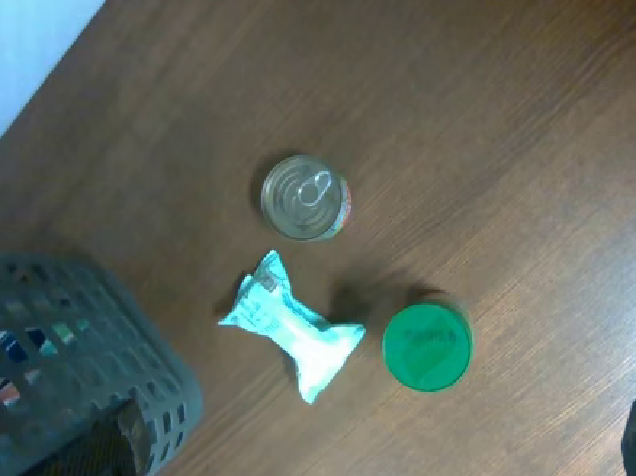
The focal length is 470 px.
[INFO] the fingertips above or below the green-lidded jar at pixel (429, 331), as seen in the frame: below
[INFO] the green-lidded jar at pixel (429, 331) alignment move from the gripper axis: 2.9 cm right and 12.6 cm down
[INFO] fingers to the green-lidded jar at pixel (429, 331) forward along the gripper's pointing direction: 21.8 cm
